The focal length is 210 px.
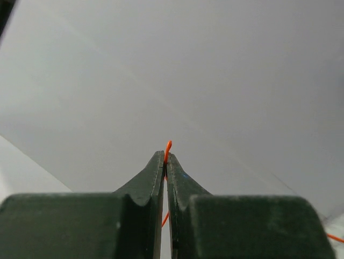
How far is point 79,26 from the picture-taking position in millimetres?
533

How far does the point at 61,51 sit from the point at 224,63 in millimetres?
424

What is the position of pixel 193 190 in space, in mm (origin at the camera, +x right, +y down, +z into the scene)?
(10, 23, 81)

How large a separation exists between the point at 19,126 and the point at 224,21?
646mm

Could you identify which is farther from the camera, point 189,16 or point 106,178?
point 106,178

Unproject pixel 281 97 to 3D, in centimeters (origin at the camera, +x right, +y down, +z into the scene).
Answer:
(26.6, -8.1, 49.0)

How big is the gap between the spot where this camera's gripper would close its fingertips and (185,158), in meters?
0.426

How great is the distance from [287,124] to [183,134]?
25.2 centimetres

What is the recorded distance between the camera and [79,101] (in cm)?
58.4

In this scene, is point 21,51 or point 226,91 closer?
point 226,91

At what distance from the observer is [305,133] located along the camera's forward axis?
498 millimetres

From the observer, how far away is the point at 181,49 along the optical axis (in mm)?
510

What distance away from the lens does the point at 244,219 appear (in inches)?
1.24

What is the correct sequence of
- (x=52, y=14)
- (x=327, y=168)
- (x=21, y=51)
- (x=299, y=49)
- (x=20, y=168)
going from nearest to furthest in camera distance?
(x=299, y=49) → (x=327, y=168) → (x=52, y=14) → (x=21, y=51) → (x=20, y=168)

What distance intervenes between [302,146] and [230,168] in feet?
0.586

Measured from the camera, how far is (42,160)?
2.130ft

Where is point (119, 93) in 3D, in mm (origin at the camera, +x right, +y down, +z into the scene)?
(-129, -100, 559)

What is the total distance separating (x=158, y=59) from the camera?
524 mm

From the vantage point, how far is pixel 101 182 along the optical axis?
630 millimetres

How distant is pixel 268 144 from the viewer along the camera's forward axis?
521mm

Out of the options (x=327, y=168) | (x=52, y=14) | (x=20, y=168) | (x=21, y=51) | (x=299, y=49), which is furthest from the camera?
(x=20, y=168)

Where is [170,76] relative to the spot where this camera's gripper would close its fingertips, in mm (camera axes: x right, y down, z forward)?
(9, -155, 379)

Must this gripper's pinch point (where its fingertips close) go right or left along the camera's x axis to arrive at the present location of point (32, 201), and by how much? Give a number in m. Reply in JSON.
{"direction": "left", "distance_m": 0.020}

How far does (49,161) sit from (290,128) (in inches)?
26.79

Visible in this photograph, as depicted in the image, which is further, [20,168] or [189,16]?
[20,168]

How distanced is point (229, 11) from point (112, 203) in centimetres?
54.2

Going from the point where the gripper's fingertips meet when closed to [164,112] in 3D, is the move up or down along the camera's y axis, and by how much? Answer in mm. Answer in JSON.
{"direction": "up", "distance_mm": 66}
